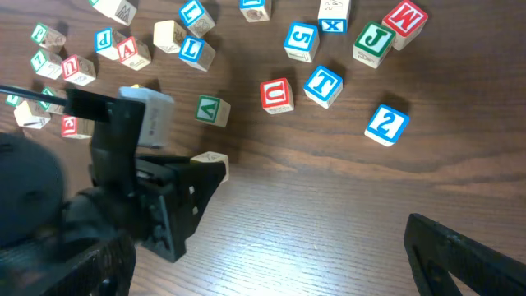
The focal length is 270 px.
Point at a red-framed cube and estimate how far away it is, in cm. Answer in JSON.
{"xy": [276, 91], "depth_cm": 29.0}
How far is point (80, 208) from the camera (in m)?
0.176
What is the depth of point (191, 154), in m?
0.348
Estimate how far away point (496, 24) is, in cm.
26.1
